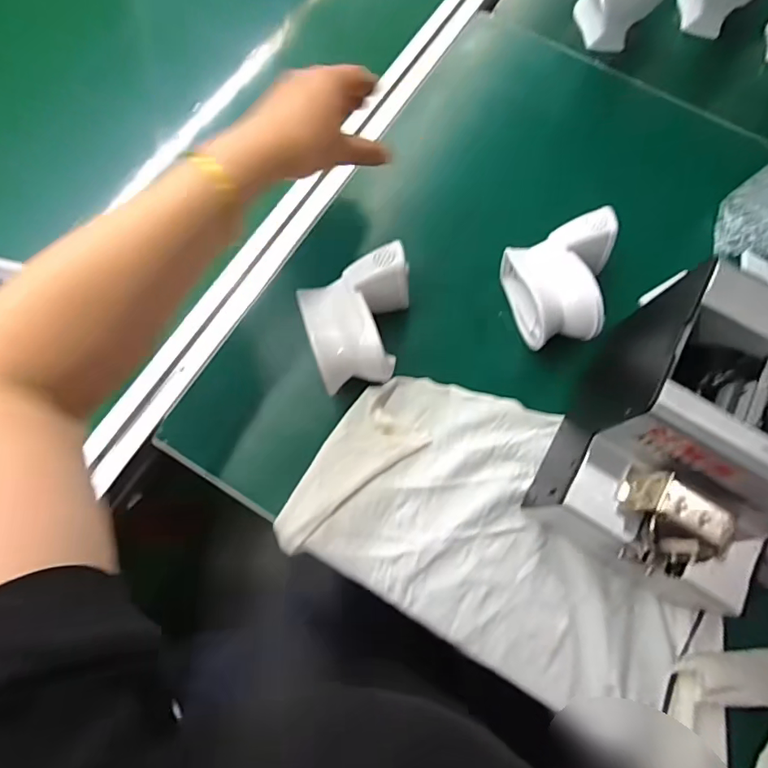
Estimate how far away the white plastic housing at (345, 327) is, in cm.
41.2
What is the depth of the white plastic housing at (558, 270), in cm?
44.0
